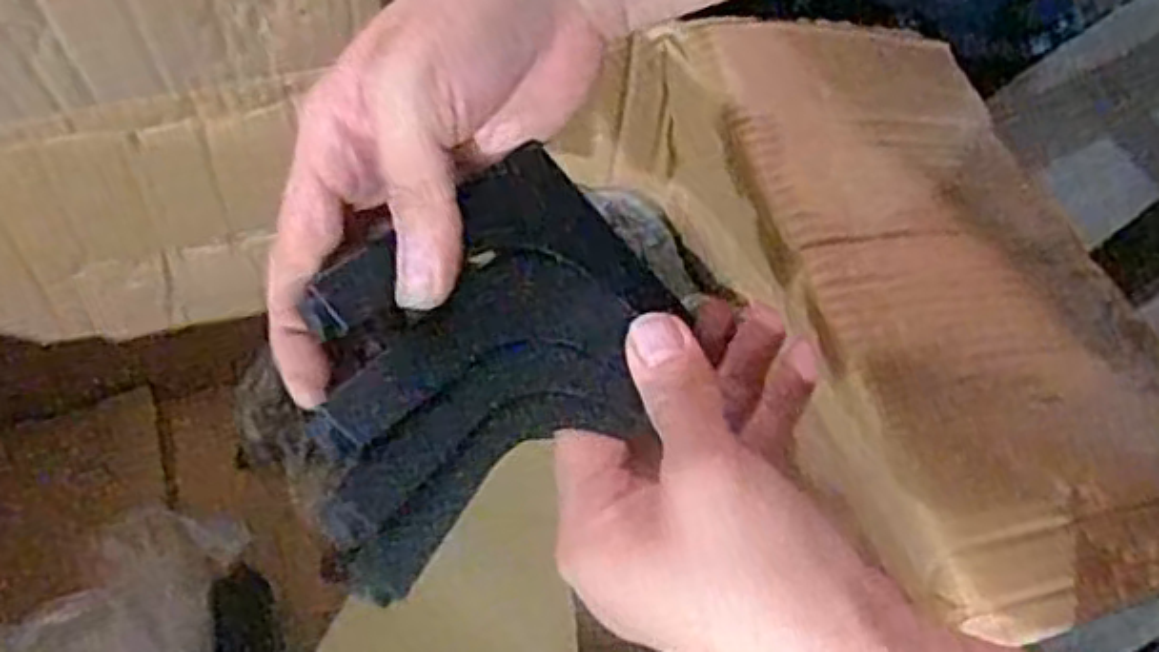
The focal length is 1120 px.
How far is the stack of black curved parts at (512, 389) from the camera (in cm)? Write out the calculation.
Edges: (319, 523), (661, 280)
True span ≈ 13.5 cm
Apparent span = √((661 − 319)² + (523 − 280)²) = 420 px
Distance from the camera = focal length × true span ÷ apparent span = 1120 × 13.5 ÷ 420 = 36.0 cm
